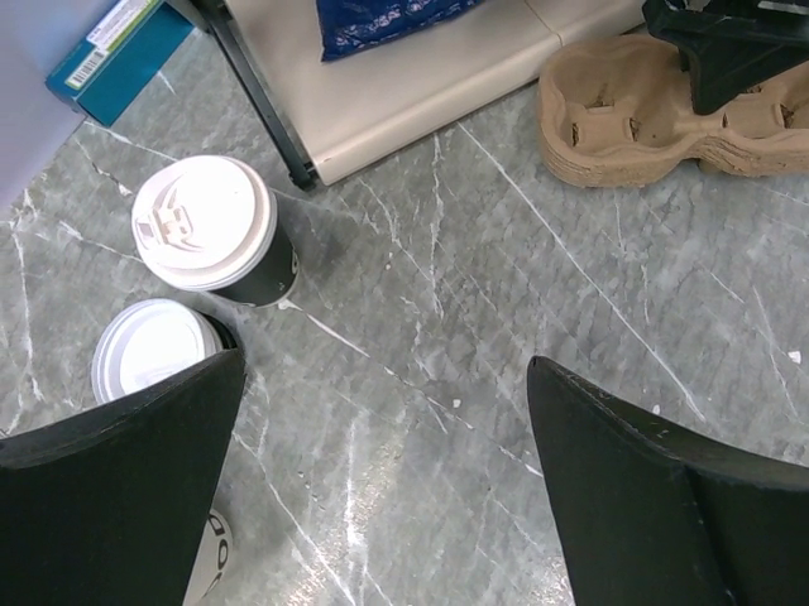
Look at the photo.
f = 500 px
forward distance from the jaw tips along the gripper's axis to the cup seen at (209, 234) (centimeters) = 14.2
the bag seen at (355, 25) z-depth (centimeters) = 41.3
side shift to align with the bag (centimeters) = 3.8 to the left
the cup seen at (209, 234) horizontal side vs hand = left
